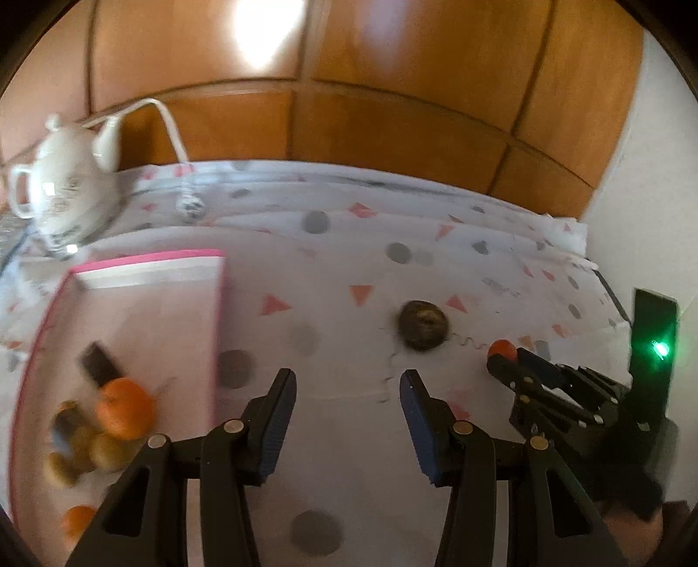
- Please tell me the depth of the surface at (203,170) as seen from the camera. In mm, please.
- 320mm.
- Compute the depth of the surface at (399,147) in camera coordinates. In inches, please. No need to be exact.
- 15in.
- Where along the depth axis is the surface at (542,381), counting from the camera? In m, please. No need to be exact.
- 0.17m.
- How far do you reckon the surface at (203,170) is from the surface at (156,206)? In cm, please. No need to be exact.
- 9cm.
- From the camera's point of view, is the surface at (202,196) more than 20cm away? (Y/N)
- Y.
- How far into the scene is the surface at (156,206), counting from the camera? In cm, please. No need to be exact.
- 29cm.
